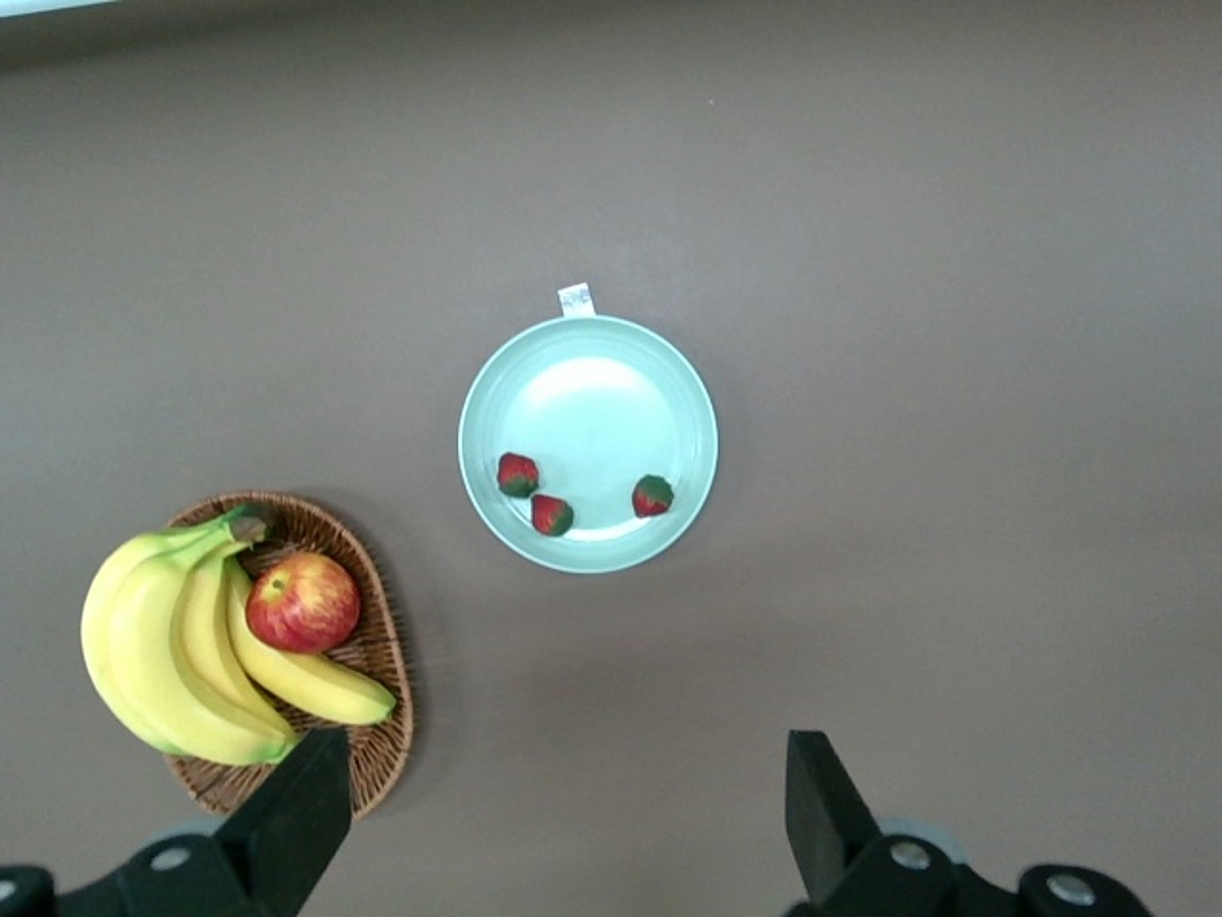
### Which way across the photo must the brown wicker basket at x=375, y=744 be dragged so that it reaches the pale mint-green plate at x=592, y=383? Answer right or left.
right

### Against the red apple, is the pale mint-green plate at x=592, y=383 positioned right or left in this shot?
right

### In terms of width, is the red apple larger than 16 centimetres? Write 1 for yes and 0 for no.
0

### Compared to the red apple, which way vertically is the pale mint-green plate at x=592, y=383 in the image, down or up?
up

